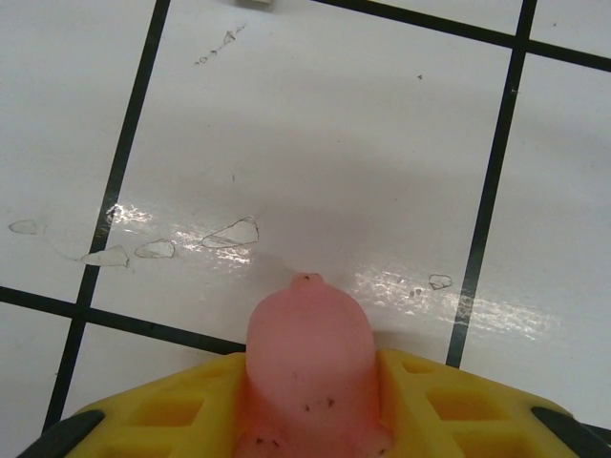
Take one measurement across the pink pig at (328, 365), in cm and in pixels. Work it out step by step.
Real span ~ 2.9 cm
Opposite edges: (245, 365), (376, 365)
Span in the image = 376 - 245 = 131 px
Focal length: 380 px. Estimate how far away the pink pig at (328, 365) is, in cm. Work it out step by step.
Distance = focal length * real span / span in the image = 380 * 2.9 / 131 = 8.4 cm
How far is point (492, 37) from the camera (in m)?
0.10
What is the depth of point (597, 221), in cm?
10.3
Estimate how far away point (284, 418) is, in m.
0.08
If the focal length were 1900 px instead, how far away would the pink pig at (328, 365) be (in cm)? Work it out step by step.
Distance = focal length * real span / span in the image = 1900 * 2.9 / 131 = 42.1 cm
